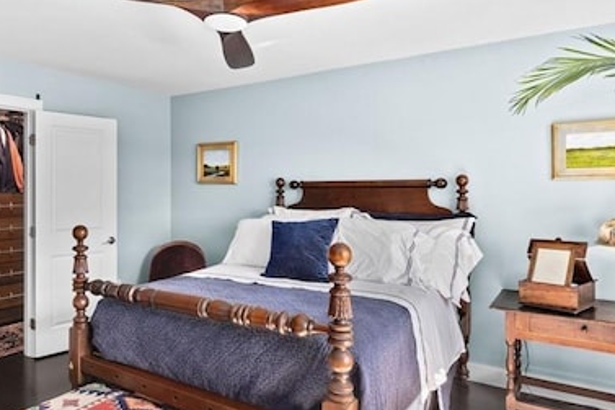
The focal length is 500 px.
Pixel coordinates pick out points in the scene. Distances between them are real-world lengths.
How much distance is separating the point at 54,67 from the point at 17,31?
100 centimetres

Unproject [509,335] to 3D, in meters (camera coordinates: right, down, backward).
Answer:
(1.17, 0.77, -3.23)

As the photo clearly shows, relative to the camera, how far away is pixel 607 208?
3.53 meters

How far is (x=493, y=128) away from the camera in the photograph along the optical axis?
382cm

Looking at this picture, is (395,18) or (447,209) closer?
(395,18)

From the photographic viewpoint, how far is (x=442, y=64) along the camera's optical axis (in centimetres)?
397

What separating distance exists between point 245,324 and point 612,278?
2604 millimetres

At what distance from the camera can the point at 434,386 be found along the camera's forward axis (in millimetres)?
2733

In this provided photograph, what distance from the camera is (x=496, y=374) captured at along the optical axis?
3852mm

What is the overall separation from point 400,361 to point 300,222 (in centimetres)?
142

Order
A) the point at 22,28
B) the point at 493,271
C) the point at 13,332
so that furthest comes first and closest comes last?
1. the point at 13,332
2. the point at 493,271
3. the point at 22,28

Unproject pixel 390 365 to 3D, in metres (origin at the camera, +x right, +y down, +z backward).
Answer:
(0.35, 0.69, -2.29)

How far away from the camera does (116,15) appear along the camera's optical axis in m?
2.84

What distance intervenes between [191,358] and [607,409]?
2.71 metres

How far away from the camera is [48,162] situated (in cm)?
393

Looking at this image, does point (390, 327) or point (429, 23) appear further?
point (429, 23)

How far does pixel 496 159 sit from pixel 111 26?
281cm

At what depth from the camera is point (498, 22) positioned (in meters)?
3.35

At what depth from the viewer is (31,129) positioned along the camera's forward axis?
12.7 feet

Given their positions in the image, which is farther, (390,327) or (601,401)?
(601,401)

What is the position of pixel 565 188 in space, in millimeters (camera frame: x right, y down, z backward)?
(1665, -115, -3629)

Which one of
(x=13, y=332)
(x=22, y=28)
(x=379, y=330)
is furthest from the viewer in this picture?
(x=13, y=332)

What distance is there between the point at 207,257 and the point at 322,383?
3.27 meters
